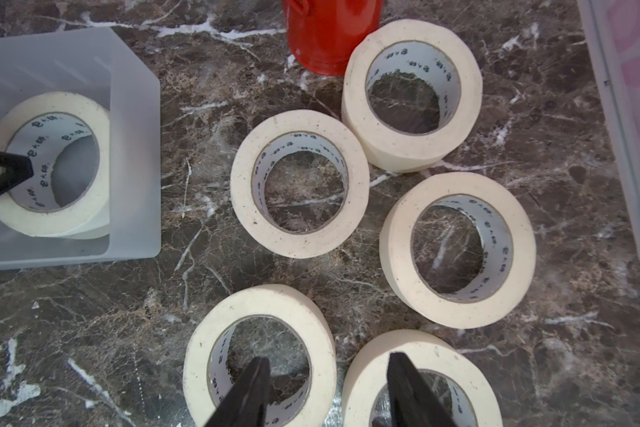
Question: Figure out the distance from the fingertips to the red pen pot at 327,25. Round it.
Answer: roughly 22 centimeters

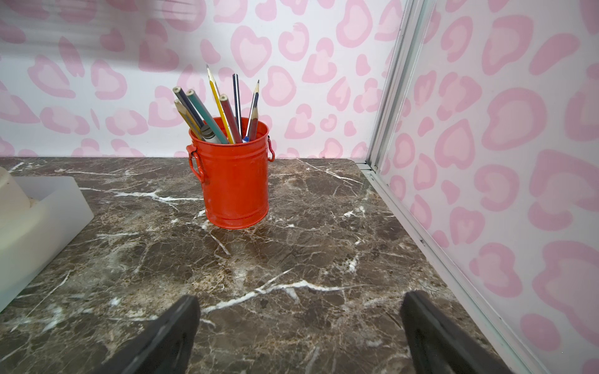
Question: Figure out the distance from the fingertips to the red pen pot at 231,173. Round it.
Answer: roughly 18 centimeters

